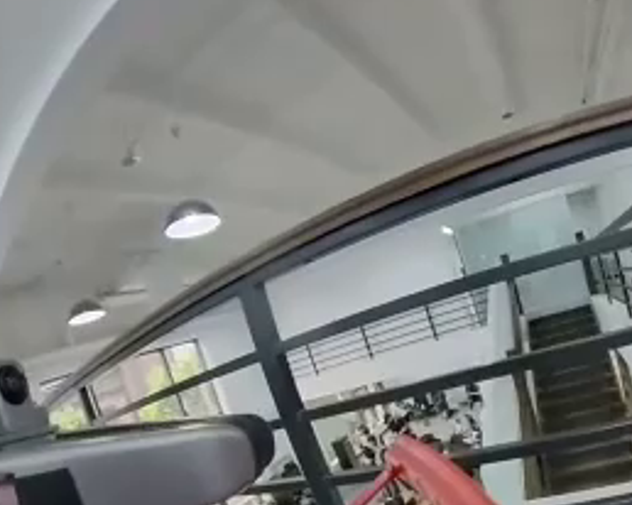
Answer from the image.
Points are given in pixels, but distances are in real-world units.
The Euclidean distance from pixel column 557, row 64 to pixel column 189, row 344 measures 7.80 meters.
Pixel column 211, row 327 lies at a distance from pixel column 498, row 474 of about 6.41 meters.
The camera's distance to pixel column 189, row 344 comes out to 7.67 meters.
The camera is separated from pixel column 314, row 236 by 0.84 meters.
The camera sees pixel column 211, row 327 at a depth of 7.89 meters.
